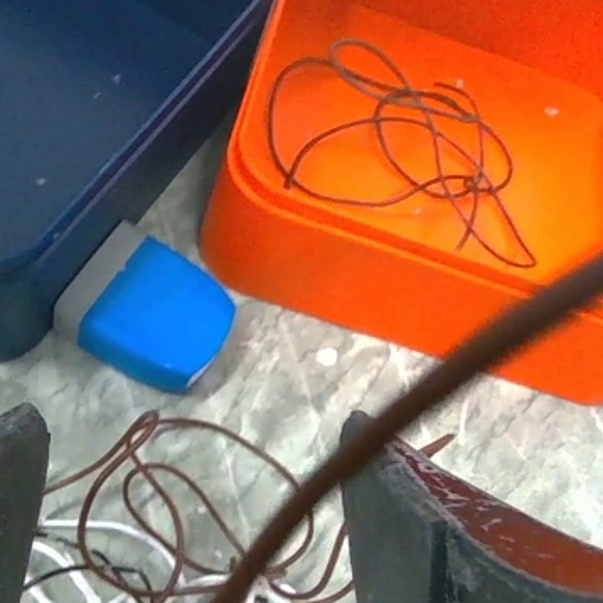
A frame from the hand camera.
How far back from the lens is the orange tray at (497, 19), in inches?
13.8 in.

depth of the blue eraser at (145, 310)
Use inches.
9.4 in.

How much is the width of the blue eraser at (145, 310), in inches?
2.0 in.

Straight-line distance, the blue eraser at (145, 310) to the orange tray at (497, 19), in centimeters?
24.3 cm.

